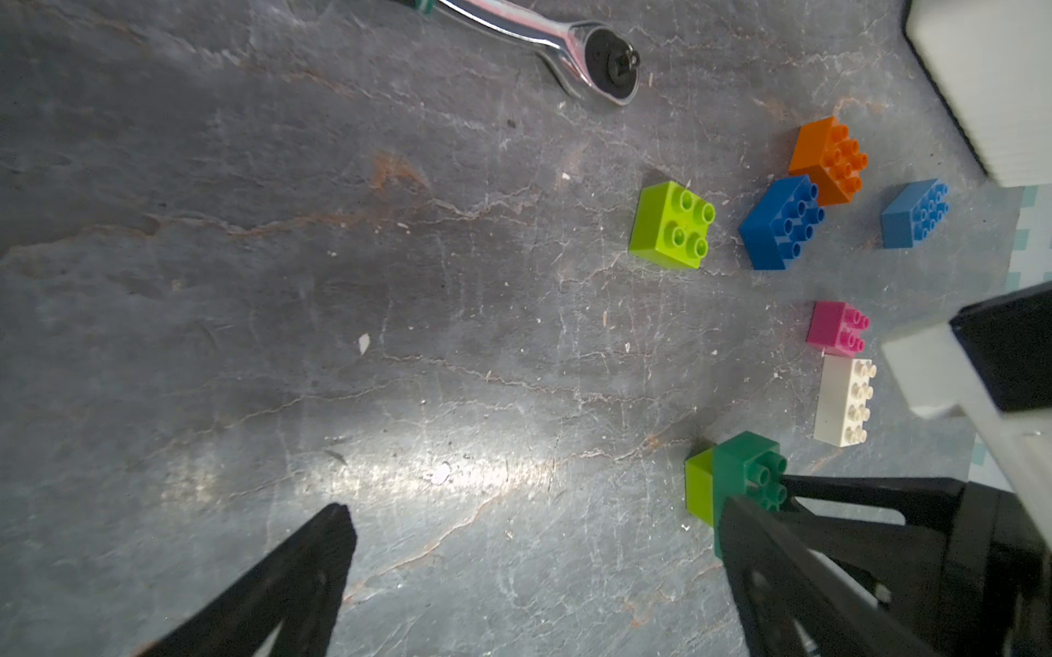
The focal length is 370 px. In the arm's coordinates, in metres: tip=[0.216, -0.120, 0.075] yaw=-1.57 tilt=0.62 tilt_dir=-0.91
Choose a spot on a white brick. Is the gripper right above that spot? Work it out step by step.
White brick: at (843, 401)
Going straight down, the gripper lands at: (454, 434)
Error right in the image ~ 0.293 m
Error up in the image ~ -0.028 m (measured in the arm's xy plane; from this camera angle, the point appears above the landing spot)
Image right, in the arm's axes = (cos(yaw), sin(yaw)) = (cos(-1.57), sin(-1.57)) = (0.001, -1.000)
Image up, in the arm's axes = (-sin(yaw), cos(yaw)) = (1.000, 0.001)
Move = error right * image right + error up * image up = 0.293 * (0.001, -1.000) + (-0.028) * (1.000, 0.001) = (-0.028, -0.293) m
Target = tip + move = (0.216, -0.120) + (-0.028, -0.293) = (0.188, -0.413) m
Length of the move = sqrt((-0.028)**2 + (-0.293)**2) = 0.294 m
Lined up (within 0.02 m)? 0.294 >= 0.02, so no
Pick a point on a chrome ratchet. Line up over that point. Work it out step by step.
Chrome ratchet: at (569, 46)
Going straight down, the gripper lands at: (454, 434)
Error right in the image ~ 0.044 m
Error up in the image ~ 0.144 m
Image right, in the arm's axes = (cos(yaw), sin(yaw)) = (cos(-1.57), sin(-1.57)) = (0.001, -1.000)
Image up, in the arm's axes = (-sin(yaw), cos(yaw)) = (1.000, 0.001)
Move = error right * image right + error up * image up = 0.044 * (0.001, -1.000) + 0.144 * (1.000, 0.001) = (0.144, -0.044) m
Target = tip + move = (0.216, -0.120) + (0.144, -0.044) = (0.360, -0.164) m
Length of the move = sqrt(0.144**2 + (-0.044)**2) = 0.151 m
Lined up before the move (within 0.02 m)? 0.151 >= 0.02, so no
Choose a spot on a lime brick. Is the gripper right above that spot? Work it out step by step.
Lime brick: at (672, 225)
Going straight down, the gripper lands at: (454, 434)
Error right in the image ~ 0.099 m
Error up in the image ~ 0.083 m
Image right, in the arm's axes = (cos(yaw), sin(yaw)) = (cos(-1.57), sin(-1.57)) = (0.001, -1.000)
Image up, in the arm's axes = (-sin(yaw), cos(yaw)) = (1.000, 0.001)
Move = error right * image right + error up * image up = 0.099 * (0.001, -1.000) + 0.083 * (1.000, 0.001) = (0.083, -0.099) m
Target = tip + move = (0.216, -0.120) + (0.083, -0.099) = (0.299, -0.219) m
Length of the move = sqrt(0.083**2 + (-0.099)**2) = 0.129 m
Lined up (within 0.02 m)? 0.129 >= 0.02, so no
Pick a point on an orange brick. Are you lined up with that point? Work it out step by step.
Orange brick: at (828, 159)
Going straight down, the gripper lands at: (454, 434)
Error right in the image ~ 0.235 m
Error up in the image ~ 0.129 m
Image right, in the arm's axes = (cos(yaw), sin(yaw)) = (cos(-1.57), sin(-1.57)) = (0.001, -1.000)
Image up, in the arm's axes = (-sin(yaw), cos(yaw)) = (1.000, 0.001)
Move = error right * image right + error up * image up = 0.235 * (0.001, -1.000) + 0.129 * (1.000, 0.001) = (0.129, -0.235) m
Target = tip + move = (0.216, -0.120) + (0.129, -0.235) = (0.345, -0.355) m
Length of the move = sqrt(0.129**2 + (-0.235)**2) = 0.268 m
Lined up (within 0.02 m)? 0.268 >= 0.02, so no
